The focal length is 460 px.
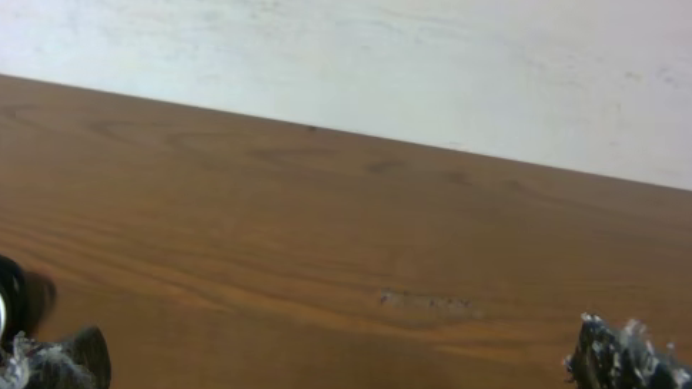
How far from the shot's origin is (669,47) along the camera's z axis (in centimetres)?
51.6

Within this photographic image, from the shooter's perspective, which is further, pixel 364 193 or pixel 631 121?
pixel 631 121

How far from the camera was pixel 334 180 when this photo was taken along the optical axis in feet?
1.607

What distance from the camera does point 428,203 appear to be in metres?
0.476

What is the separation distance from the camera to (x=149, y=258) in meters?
0.348

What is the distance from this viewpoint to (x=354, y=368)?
290 mm

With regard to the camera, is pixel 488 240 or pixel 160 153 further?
pixel 160 153

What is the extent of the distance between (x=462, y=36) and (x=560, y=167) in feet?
0.690

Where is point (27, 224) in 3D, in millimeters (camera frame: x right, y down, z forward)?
(-257, 24, 362)

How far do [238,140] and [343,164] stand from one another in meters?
0.126

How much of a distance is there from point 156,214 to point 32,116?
10.08 inches

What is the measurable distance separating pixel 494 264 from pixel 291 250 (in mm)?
175

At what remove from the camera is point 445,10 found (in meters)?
0.519

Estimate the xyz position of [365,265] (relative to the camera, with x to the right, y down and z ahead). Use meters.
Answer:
(0.016, 0.058, 0.377)

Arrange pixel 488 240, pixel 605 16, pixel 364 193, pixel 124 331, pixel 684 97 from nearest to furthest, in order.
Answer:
pixel 124 331
pixel 488 240
pixel 364 193
pixel 605 16
pixel 684 97

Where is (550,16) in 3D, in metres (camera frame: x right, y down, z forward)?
(0.221, -0.193, 0.512)

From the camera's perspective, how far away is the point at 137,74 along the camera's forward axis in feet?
1.942

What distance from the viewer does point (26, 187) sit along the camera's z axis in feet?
1.326

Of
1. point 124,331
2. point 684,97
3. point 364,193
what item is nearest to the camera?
point 124,331

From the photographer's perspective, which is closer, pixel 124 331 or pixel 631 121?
pixel 124 331

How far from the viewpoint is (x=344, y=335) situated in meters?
0.312

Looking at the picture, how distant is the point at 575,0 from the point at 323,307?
0.424 metres

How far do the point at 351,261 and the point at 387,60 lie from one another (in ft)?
0.908
